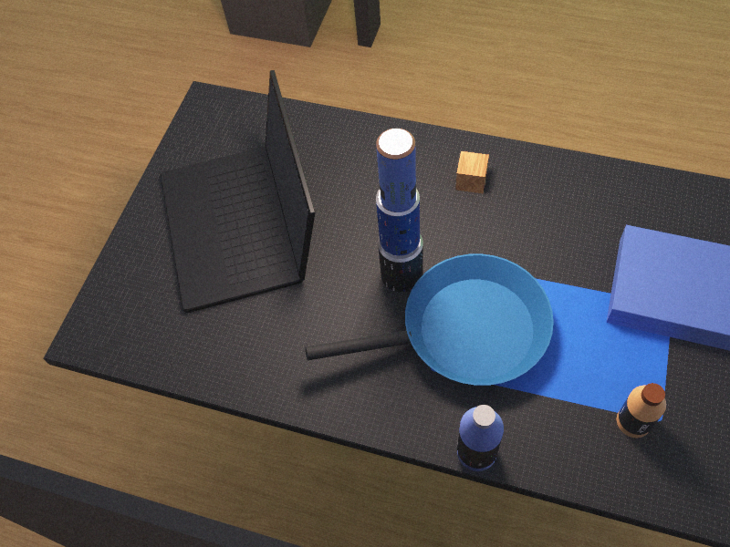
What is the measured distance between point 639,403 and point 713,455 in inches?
6.56

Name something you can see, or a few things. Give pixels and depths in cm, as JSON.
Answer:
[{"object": "laptop", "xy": [241, 218], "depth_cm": 141.8}, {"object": "cube", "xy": [472, 172], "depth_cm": 138.7}, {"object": "can", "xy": [397, 170], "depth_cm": 104.3}, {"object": "bottle", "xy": [479, 438], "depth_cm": 106.0}]

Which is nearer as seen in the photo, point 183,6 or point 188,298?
point 188,298

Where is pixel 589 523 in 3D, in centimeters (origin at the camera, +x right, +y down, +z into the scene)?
(50.7, 56.6, 173.2)

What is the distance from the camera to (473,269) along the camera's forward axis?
1321mm

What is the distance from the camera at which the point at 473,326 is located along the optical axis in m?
1.286

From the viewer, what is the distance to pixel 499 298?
1.309 m

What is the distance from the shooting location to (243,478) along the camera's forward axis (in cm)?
183.7

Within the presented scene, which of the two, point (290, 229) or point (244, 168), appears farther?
point (244, 168)

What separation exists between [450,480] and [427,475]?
0.055 m

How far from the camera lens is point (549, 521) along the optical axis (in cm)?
174.0

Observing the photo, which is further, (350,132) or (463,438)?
(350,132)

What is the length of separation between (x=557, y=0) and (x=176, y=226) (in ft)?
5.722

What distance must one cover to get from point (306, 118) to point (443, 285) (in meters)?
0.474

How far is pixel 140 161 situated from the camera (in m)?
2.350

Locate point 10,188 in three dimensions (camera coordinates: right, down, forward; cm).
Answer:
(-107.9, -26.0, 233.2)

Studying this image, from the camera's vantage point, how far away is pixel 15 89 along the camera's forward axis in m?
2.541

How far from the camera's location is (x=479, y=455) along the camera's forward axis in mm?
1098
